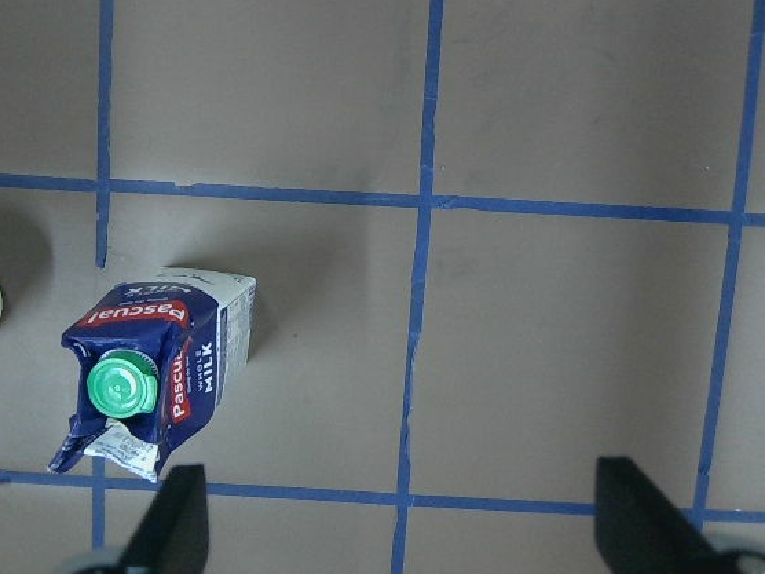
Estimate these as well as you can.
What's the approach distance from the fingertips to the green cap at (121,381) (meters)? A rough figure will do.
0.14 m.
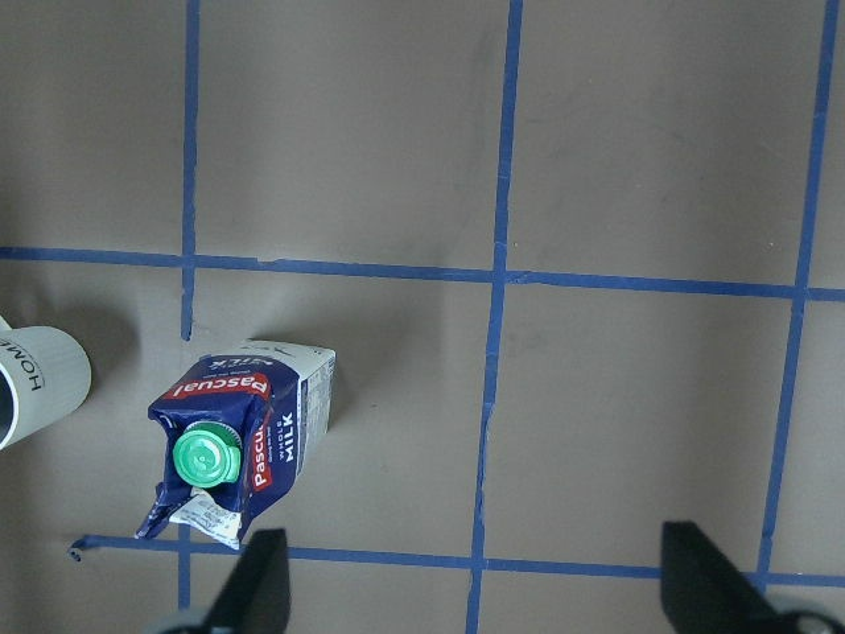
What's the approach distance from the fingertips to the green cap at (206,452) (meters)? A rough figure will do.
0.14 m.
